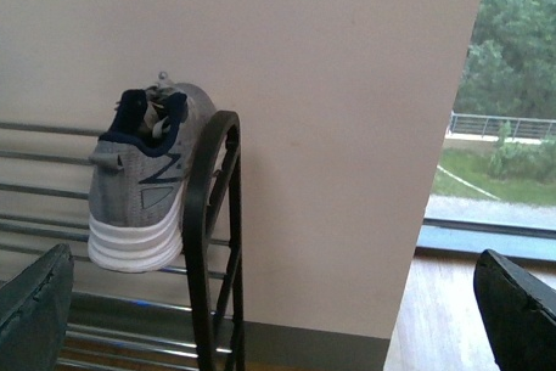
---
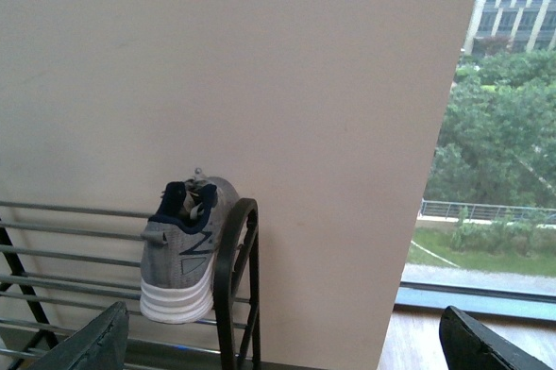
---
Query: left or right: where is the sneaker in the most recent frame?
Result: left
